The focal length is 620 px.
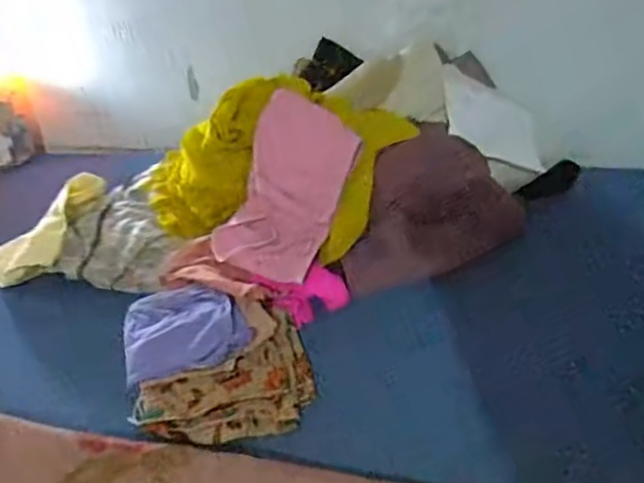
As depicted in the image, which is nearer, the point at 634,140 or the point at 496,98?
the point at 496,98

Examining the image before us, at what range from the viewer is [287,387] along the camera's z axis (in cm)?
61.6

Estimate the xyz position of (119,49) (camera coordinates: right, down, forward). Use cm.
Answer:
(-33.9, -32.1, 103.0)

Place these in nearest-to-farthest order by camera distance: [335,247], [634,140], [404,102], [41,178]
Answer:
[335,247] < [404,102] < [634,140] < [41,178]

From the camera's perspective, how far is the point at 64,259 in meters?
0.77

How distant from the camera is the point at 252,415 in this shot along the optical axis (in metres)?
0.59

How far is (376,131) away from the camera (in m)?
0.73

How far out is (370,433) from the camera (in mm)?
597

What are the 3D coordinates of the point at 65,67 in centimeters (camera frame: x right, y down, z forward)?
(-44.6, -30.3, 106.7)

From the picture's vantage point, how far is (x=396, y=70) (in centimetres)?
80.0

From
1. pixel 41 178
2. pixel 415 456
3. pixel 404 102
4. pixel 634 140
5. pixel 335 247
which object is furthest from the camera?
pixel 41 178

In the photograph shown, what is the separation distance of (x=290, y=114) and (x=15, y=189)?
0.66 meters

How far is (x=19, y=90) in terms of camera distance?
3.532ft

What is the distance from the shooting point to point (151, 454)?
1.875 ft

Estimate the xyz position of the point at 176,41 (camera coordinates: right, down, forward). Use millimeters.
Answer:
(-238, -327, 1011)

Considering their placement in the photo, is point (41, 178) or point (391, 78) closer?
point (391, 78)

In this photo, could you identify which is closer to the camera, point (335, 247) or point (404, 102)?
point (335, 247)

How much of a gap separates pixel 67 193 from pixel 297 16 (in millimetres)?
561

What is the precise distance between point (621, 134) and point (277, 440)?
0.79 m

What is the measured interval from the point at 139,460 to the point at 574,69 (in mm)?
903

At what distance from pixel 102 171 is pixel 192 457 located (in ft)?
2.45

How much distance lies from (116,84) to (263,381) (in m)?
0.68

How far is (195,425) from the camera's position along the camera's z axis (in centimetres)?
58.8
